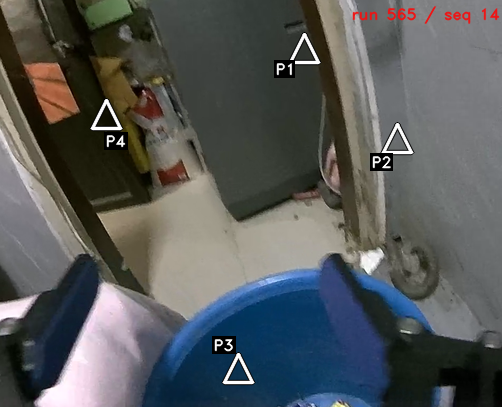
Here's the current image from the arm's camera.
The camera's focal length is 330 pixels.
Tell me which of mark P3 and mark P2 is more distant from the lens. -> mark P2
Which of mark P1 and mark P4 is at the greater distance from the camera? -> mark P4
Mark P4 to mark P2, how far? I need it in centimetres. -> 117.7
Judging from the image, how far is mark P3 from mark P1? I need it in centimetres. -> 90.7
